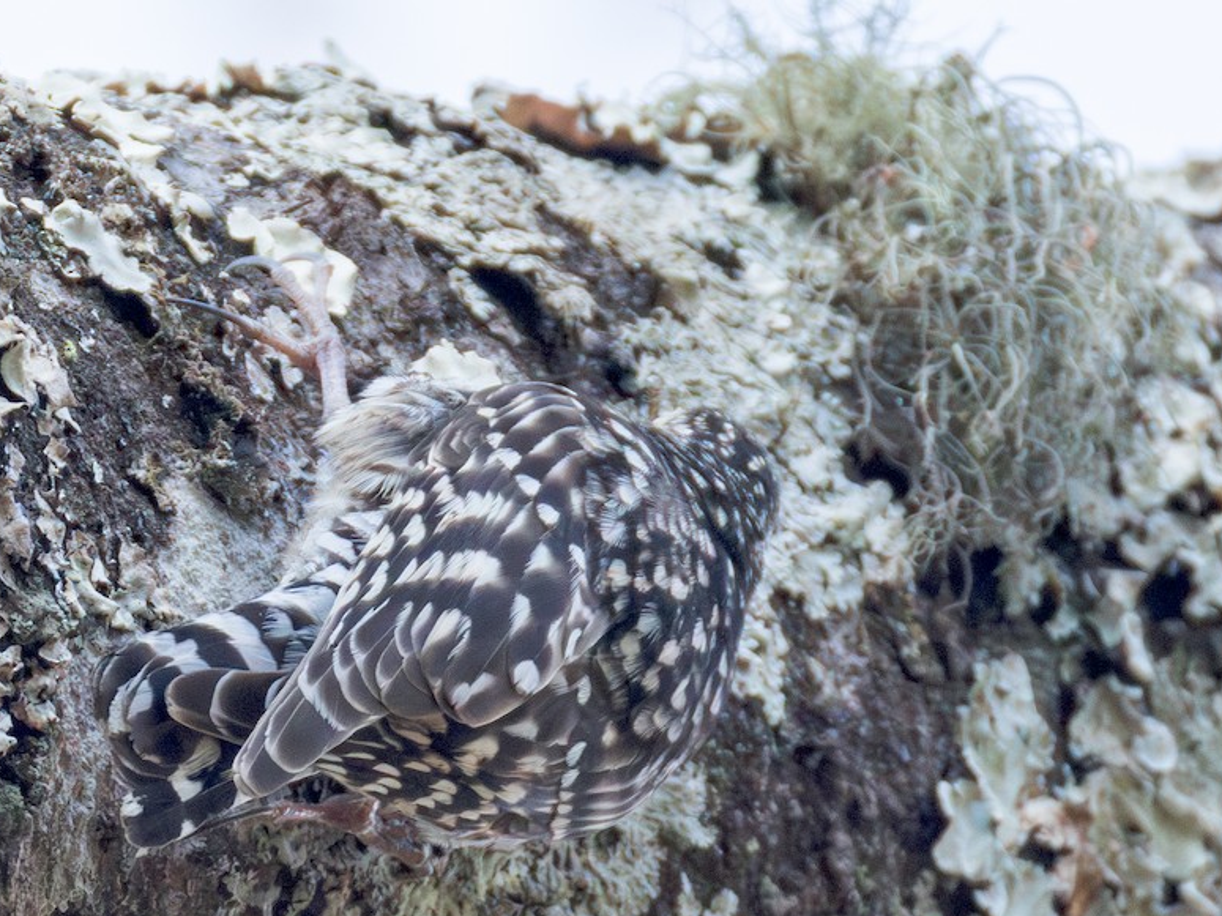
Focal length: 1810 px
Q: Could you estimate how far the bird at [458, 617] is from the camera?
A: 26.2cm
